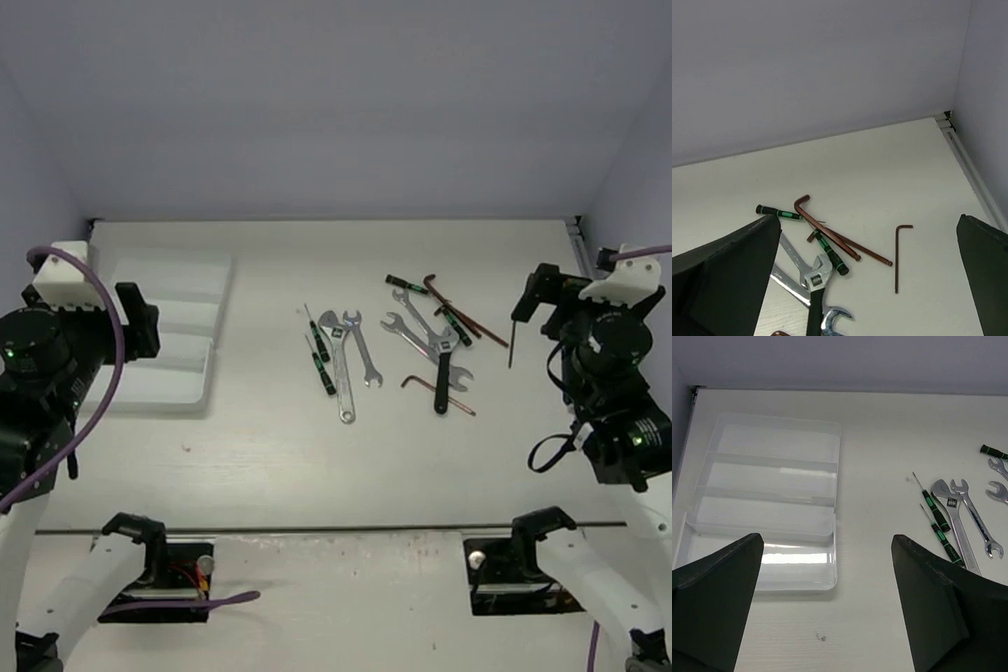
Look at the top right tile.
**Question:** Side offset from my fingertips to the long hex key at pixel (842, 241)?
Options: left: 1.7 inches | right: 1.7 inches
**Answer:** left: 1.7 inches

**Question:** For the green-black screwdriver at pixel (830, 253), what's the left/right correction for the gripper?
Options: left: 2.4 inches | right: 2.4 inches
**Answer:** left: 2.4 inches

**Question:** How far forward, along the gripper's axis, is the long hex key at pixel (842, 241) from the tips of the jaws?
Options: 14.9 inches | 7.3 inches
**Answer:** 7.3 inches

